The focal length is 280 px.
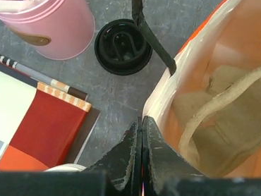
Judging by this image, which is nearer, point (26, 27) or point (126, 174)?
point (126, 174)

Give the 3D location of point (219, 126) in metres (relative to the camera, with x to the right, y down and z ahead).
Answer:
(0.082, 0.026, 0.251)

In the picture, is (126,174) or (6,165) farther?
(6,165)

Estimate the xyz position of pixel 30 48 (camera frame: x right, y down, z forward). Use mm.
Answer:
(-156, -77, 439)

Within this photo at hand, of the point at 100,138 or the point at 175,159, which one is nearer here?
the point at 175,159

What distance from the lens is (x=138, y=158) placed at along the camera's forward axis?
0.10 m

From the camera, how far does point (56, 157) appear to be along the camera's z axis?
15.76 inches

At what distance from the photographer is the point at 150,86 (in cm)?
41.6

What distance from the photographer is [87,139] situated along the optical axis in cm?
40.8

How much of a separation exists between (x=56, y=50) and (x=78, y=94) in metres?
0.07

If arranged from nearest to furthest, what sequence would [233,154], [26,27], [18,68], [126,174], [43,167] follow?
[126,174] → [233,154] → [26,27] → [43,167] → [18,68]

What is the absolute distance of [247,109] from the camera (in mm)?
238

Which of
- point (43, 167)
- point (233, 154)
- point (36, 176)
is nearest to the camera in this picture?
point (36, 176)

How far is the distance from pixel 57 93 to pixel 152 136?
31.8 centimetres

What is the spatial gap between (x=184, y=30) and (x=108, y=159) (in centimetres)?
36.9

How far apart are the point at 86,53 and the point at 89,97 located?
0.07 metres

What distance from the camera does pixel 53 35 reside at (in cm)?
34.7

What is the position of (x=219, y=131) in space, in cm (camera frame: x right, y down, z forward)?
(8.2, 3.1, 25.1)

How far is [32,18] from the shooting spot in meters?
0.29

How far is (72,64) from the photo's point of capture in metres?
0.43

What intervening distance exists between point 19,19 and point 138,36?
17.2cm

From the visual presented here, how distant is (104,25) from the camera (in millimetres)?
438

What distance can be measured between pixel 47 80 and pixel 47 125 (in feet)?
0.22
